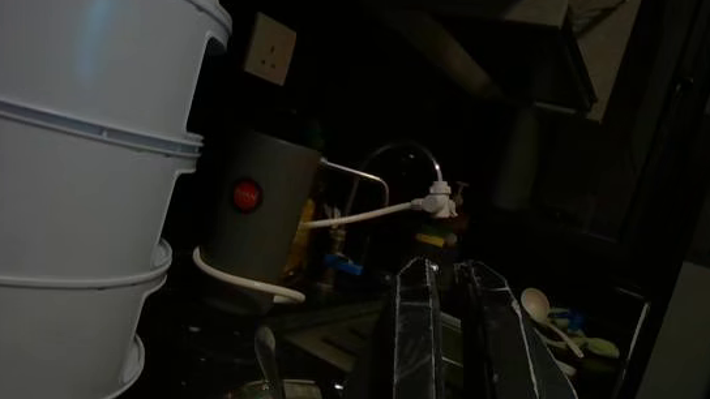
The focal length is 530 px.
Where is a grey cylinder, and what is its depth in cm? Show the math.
Position in the image: (265, 192)
Edge pixels: (237, 274), (283, 141)
Apparent size = √((283 - 237)² + (274 - 141)²) = 141 px
Physical size ≈ 18.1 cm
Distance from the camera = focal length × physical size / apparent size = 530 × 18.1 / 141 = 68.0 cm
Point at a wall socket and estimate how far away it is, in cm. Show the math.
Position in the image: (274, 39)
Edge pixels: (262, 78), (277, 22)
Apparent size = √((277 - 262)² + (78 - 22)²) = 58 px
Physical size ≈ 8.7 cm
Distance from the camera = focal length × physical size / apparent size = 530 × 8.7 / 58 = 79.5 cm
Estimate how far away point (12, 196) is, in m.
0.306
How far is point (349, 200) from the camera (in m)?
0.932
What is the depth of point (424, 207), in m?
0.858
